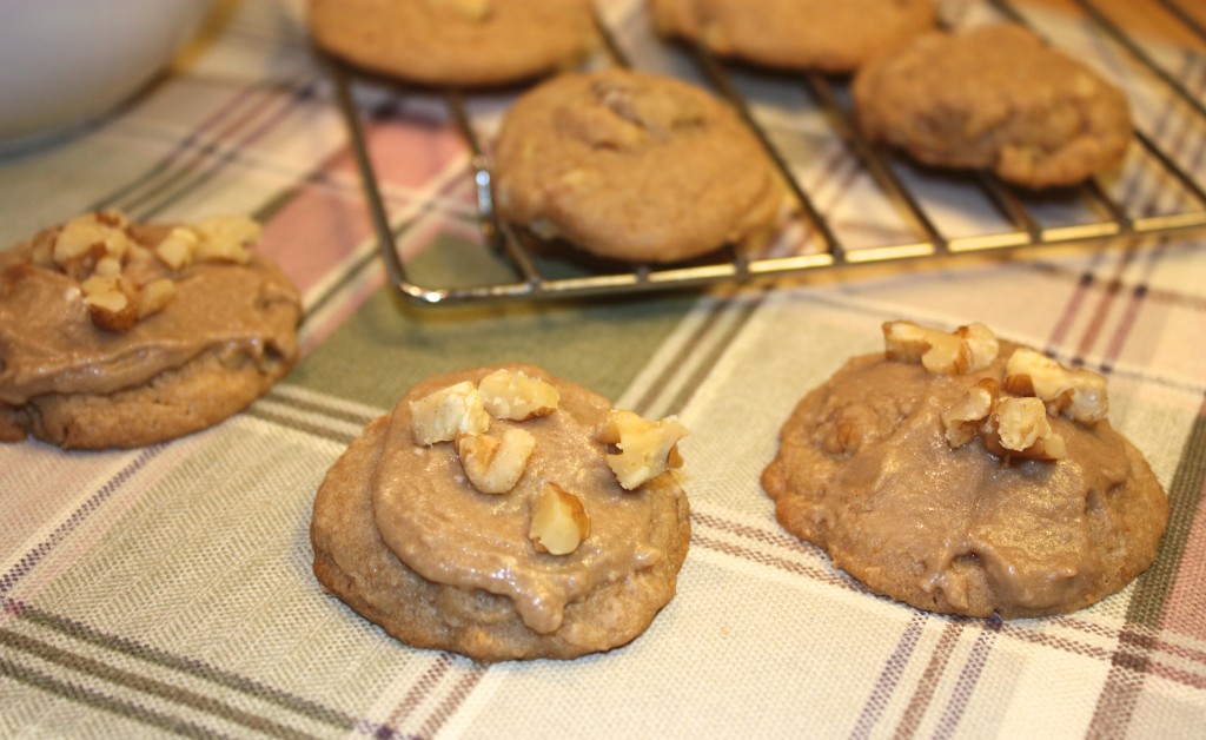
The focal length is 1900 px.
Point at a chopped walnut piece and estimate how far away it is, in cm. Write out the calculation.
Location: (941, 347)
Endpoints: (885, 341), (996, 352)
Size in the image = sqrt((996 - 885)^2 + (352 - 341)^2) = 112 px
Actual size: about 1.9 cm
Depth = focal length * actual size / size in the image = 1900 * 1.9 / 112 = 32.2 cm
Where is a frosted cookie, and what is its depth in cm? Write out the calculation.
Location: (968, 477)
Endpoints: (781, 434), (1164, 524)
Size in the image = sqrt((1164 - 781)^2 + (524 - 434)^2) = 393 px
Actual size: about 6.2 cm
Depth = focal length * actual size / size in the image = 1900 * 6.2 / 393 = 30.0 cm
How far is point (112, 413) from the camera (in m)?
0.316
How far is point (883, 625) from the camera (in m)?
0.291
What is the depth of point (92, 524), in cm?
30.4
